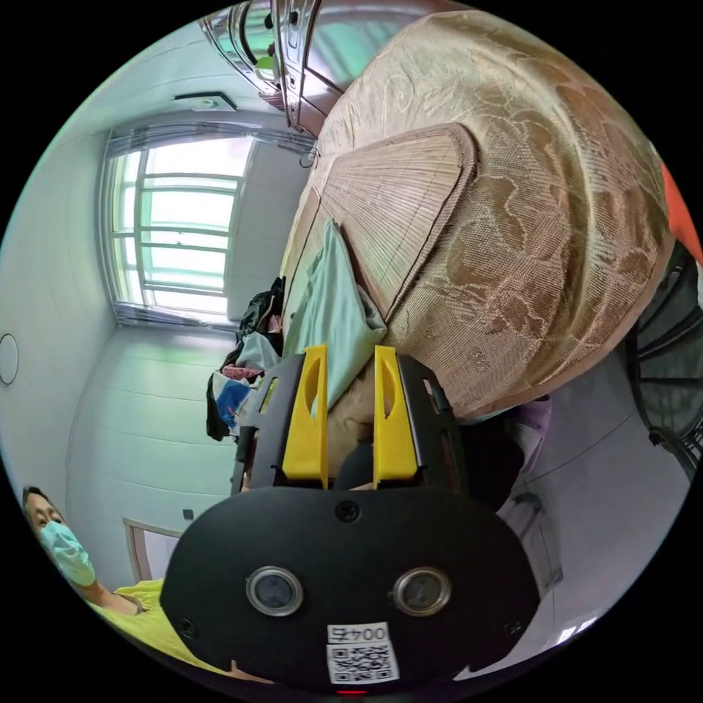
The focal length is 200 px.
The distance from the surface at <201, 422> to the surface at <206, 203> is 261.5 cm.
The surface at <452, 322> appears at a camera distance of 14.9 cm.
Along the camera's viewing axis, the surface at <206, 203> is 162.1 cm out.
